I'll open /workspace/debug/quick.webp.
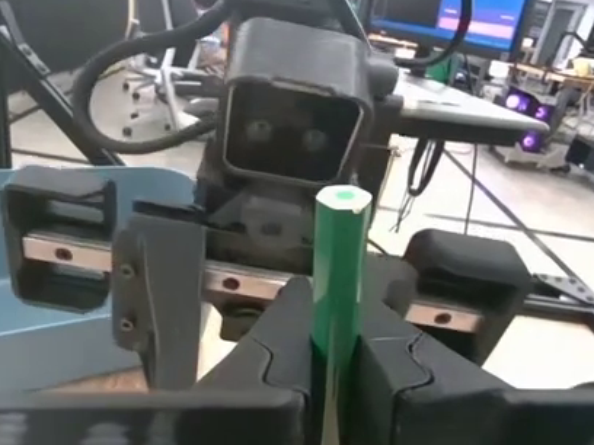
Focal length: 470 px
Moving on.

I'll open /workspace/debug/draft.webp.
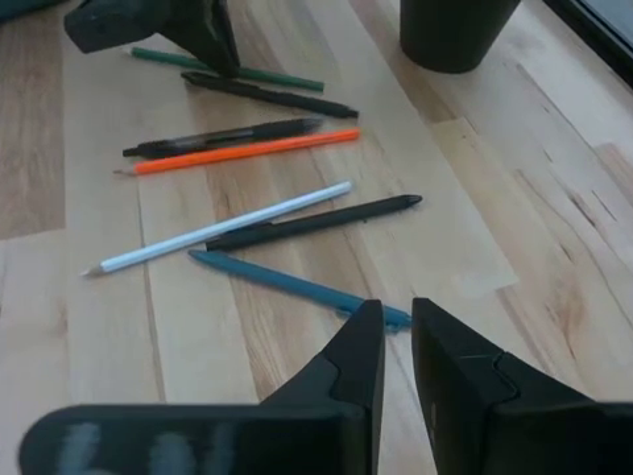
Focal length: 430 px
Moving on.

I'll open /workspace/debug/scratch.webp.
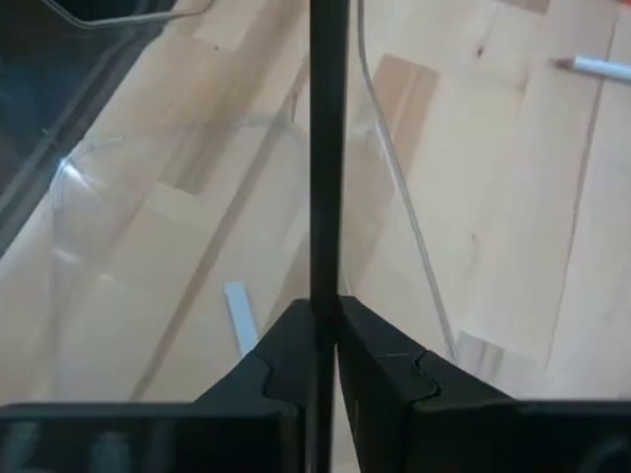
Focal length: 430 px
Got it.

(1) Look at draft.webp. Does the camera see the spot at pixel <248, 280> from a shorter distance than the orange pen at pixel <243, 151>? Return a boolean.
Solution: True
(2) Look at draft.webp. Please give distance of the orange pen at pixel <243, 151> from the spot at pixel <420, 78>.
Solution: Somewhere around 0.179 meters.
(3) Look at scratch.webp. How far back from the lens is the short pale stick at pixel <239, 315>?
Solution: 0.211 meters.
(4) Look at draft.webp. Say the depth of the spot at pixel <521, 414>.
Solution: I'd estimate 0.051 meters.
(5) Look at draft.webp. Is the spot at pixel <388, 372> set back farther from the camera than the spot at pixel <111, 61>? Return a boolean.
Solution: False
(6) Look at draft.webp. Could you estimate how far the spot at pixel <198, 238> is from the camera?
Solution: I'd say 0.273 meters.
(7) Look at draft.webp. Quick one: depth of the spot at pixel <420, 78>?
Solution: Looks like 0.377 meters.
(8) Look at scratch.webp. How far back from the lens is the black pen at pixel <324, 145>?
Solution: Depth: 0.088 meters.
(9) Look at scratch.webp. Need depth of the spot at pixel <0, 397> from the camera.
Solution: The camera is 0.189 meters from the spot at pixel <0, 397>.
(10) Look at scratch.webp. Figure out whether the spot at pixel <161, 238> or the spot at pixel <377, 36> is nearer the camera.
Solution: Going with the spot at pixel <161, 238>.
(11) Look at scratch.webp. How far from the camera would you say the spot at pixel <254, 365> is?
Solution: It's about 0.067 meters away.
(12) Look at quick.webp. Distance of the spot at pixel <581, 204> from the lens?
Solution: Estimated at 3.994 meters.
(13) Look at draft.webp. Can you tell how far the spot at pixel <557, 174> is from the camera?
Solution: The depth is 0.321 meters.
